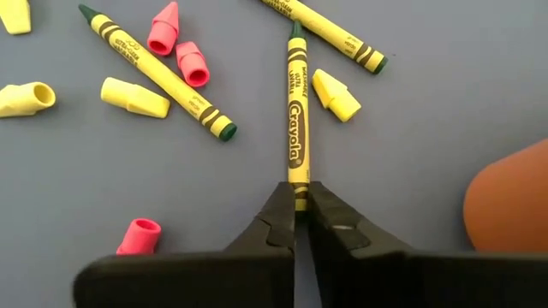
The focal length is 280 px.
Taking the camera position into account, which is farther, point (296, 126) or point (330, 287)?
point (296, 126)

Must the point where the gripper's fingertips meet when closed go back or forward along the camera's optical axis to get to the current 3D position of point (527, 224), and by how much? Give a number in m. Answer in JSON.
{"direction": "back", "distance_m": 0.026}

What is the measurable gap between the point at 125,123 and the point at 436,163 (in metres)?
0.135

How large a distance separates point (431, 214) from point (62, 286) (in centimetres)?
14.3

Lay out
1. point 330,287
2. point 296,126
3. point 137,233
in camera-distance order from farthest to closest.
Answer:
point 296,126 > point 137,233 > point 330,287

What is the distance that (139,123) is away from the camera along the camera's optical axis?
0.116 metres

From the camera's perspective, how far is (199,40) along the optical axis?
13.1cm

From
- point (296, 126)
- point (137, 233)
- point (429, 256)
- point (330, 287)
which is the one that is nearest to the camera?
point (429, 256)

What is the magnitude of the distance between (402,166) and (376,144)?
15 millimetres

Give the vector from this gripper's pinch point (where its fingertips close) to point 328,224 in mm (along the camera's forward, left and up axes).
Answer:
(-35, -4, 0)

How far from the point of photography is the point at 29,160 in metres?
0.108

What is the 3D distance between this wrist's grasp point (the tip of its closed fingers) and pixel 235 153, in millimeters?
34

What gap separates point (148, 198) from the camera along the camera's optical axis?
10.8 cm

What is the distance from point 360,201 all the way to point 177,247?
0.074 m

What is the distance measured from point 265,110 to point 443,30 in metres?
0.106

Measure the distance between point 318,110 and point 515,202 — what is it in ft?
0.252

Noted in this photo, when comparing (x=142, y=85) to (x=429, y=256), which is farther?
(x=142, y=85)

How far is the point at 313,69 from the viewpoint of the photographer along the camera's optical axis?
0.132 meters

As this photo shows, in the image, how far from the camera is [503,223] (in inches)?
3.65

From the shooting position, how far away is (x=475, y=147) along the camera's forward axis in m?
0.128

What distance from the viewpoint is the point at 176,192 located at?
11.0 cm

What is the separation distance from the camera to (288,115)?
4.72 inches

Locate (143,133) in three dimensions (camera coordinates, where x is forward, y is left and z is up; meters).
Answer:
(0.115, 0.054, 0.008)

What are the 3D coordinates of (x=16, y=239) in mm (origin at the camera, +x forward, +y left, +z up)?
(100, 93, -31)

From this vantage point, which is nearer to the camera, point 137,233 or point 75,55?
point 137,233

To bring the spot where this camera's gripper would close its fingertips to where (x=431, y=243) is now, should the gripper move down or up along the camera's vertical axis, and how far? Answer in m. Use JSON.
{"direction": "down", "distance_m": 0.018}

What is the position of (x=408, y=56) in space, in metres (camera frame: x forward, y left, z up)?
(0.139, -0.067, 0.049)
